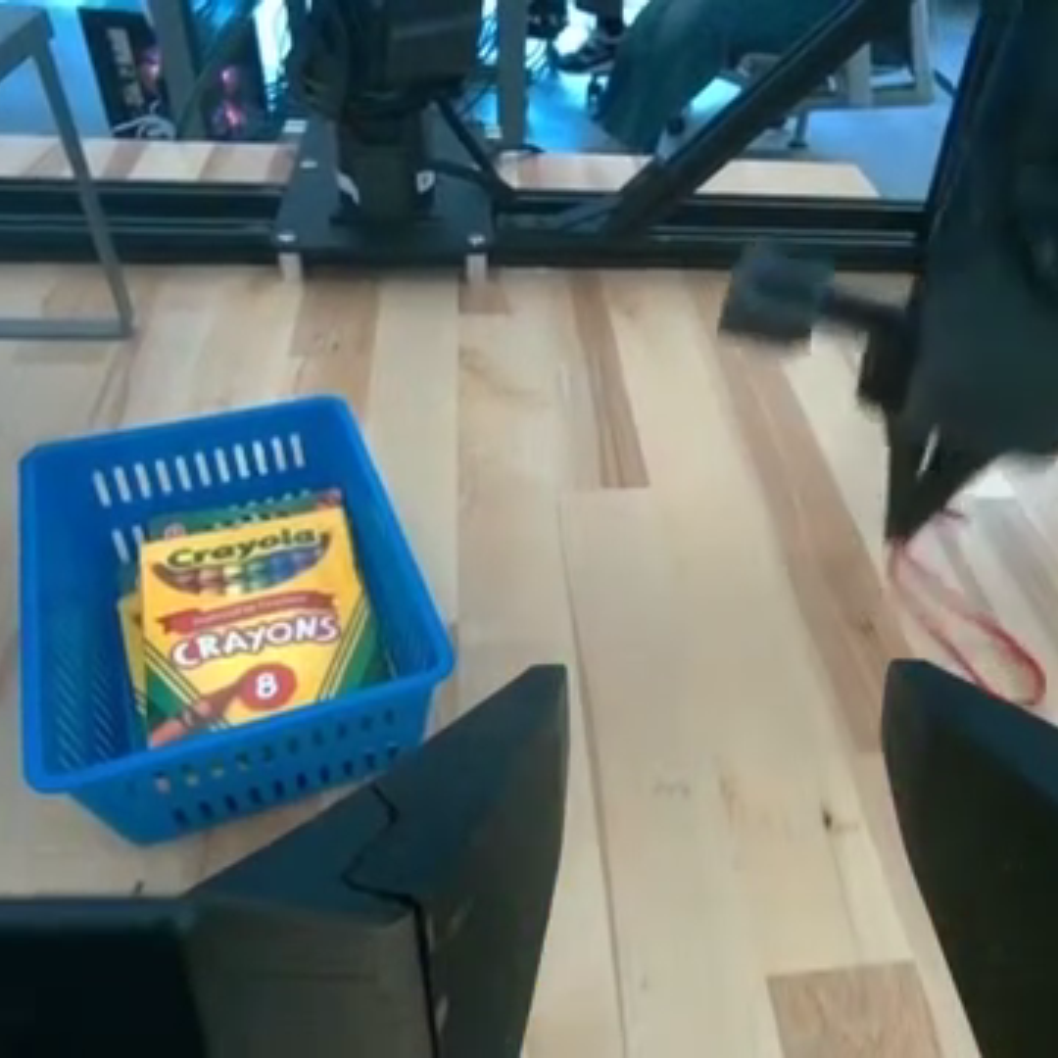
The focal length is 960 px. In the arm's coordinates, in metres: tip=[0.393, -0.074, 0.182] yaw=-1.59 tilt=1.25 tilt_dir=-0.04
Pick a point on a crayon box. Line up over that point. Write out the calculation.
Crayon box: at (251, 615)
Where the gripper would land: below the picture
Offset right in the picture ≈ -0.135 m
Offset up in the picture ≈ 0.156 m
Picture right, in the arm's axes = (cos(yaw), sin(yaw)) = (cos(-1.59), sin(-1.59)) = (-0.019, -1.000)
Picture up, in the arm's axes = (-sin(yaw), cos(yaw)) = (1.000, -0.019)
Move = offset right × picture right + offset up × picture up = -0.135 × (-0.019, -1.000) + 0.156 × (1.000, -0.019) = (0.159, 0.132) m
Goal = tip + move = (0.393, -0.074) + (0.159, 0.132) = (0.552, 0.058) m
Distance to move = √(0.159² + 0.132²) = 0.207 m
Lined up already (within 0.02 m)? 0.207 ≥ 0.02, so no
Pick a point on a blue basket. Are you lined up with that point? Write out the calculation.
Blue basket: at (77, 706)
Where the gripper would land: below the picture
Offset right in the picture ≈ -0.173 m
Offset up in the picture ≈ 0.116 m
Picture right, in the arm's axes = (cos(yaw), sin(yaw)) = (cos(-1.59), sin(-1.59)) = (-0.019, -1.000)
Picture up, in the arm's axes = (-sin(yaw), cos(yaw)) = (1.000, -0.019)
Move = offset right × picture right + offset up × picture up = -0.173 × (-0.019, -1.000) + 0.116 × (1.000, -0.019) = (0.119, 0.171) m
Goal = tip + move = (0.393, -0.074) + (0.119, 0.171) = (0.512, 0.097) m
Distance to move = √(0.119² + 0.171²) = 0.208 m
Lined up (within 0.02 m)? 0.208 ≥ 0.02, so no
